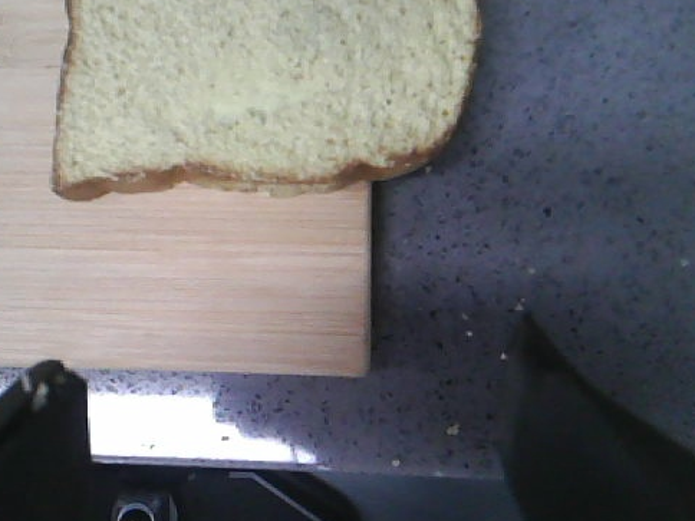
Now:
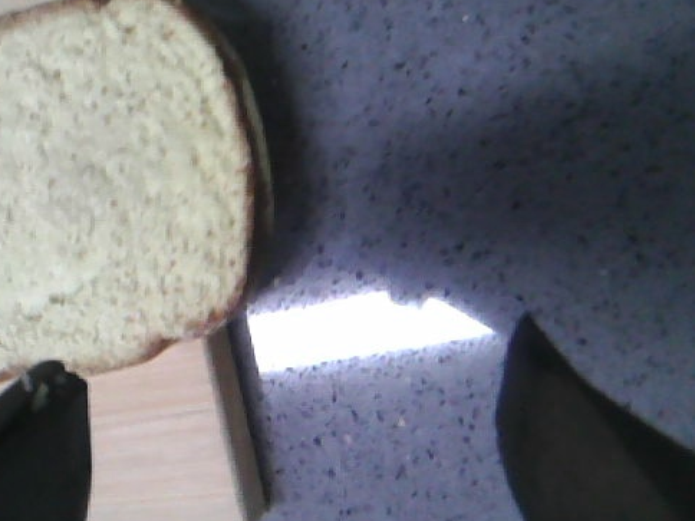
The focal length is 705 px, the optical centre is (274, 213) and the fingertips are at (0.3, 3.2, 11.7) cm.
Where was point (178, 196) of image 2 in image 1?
[407, 49]
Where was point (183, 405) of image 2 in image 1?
[330, 246]
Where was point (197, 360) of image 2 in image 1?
[357, 209]
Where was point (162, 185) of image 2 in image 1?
[395, 38]
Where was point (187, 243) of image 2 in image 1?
[406, 88]
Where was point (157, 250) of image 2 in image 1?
[376, 88]
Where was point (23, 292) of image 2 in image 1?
[223, 99]
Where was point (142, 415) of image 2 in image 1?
[285, 249]
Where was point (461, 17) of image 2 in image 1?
[627, 3]
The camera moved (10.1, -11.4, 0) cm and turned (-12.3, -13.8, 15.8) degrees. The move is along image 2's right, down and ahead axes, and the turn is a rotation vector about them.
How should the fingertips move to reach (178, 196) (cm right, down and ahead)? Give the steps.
Same point in image 1: (407, 49)
Lens distortion: small
Without the rotation = (407, 49) rotated by (12.3, 13.8, -15.8) degrees = (531, -202)
Shift in y = -202 - 196 = -398 px
Pixels from centre = -202 - 213 = -415 px
Depth = (focal length * move down - pixels from centre * move ahead) / shift = (705 * (-11.4) - (-415) * 0) / (-398) = (-8037 - 0) / (-398) = -8037 / (-398) = 20.2 cm
Right of the camera = (x - centre x) * depth / focal length = (178 - 274) * 20.2 / 705 = -2.8 cm
Down from the camera = (y - centre y) * depth / focal length = (196 - 213) * 20.2 / 705 = -0.5 cm
From the fingertips = (right, down, depth) - fingertips = (-2.8, -0.5, 20.2) - (0.3, 3.2, 11.7) = (-3.1, -3.7, 8.5) cm
Would closing now pinch that exact spot? no
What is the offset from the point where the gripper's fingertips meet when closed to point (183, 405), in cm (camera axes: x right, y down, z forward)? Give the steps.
Same point in image 1: (330, 246)
Lens distortion: small
Without the rotation = (330, 246) rotated by (12.3, 13.8, -15.8) degrees = (494, 50)
Shift in y = 50 - 405 = -355 px
Pixels from centre = 50 - 213 = -163 px
Depth = (focal length * move down - pixels from centre * move ahead) / shift = (705 * (-11.4) - (-163) * 0) / (-355) = (-8037 - 0) / (-355) = -8037 / (-355) = 22.6 cm
Right of the camera = (x - centre x) * depth / focal length = (183 - 274) * 22.6 / 705 = -2.9 cm
Down from the camera = (y - centre y) * depth / focal length = (405 - 213) * 22.6 / 705 = 6.2 cm
From the fingertips = (right, down, depth) - fingertips = (-2.9, 6.2, 22.6) - (0.3, 3.2, 11.7) = (-3.2, 3.0, 10.9) cm
Would closing now pinch that exact spot? no
